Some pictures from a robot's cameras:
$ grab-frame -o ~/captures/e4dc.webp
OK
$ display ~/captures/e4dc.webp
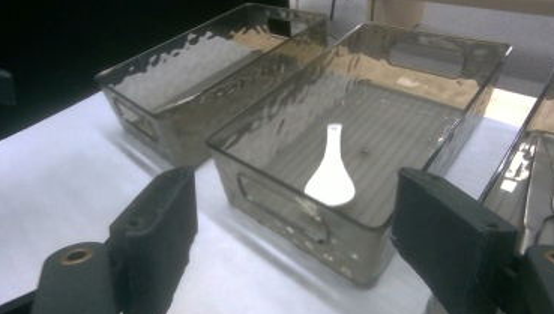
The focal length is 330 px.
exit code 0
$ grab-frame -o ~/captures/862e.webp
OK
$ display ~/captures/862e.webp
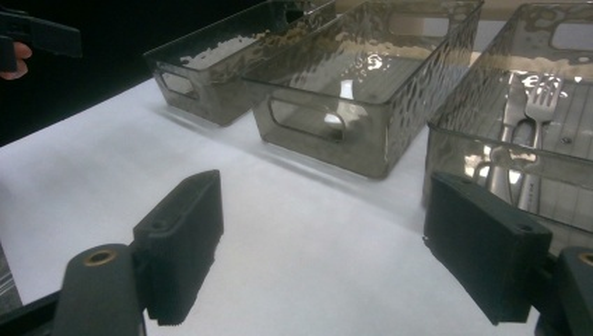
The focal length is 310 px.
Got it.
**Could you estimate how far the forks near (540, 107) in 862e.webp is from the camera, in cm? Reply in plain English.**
30.0 centimeters from the camera.

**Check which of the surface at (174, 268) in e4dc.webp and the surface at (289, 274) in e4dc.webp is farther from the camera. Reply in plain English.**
Probably the surface at (289, 274) in e4dc.webp.

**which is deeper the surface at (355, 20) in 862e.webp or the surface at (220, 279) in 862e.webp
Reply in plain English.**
The surface at (355, 20) in 862e.webp, I'd say.

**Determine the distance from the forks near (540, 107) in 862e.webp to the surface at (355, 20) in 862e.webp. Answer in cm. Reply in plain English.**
Around 25.1 centimeters.

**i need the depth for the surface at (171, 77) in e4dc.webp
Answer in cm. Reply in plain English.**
It's roughly 45.2 centimeters from the lens.

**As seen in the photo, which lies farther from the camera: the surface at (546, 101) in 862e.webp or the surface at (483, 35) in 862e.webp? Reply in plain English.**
The surface at (483, 35) in 862e.webp is the farther one.

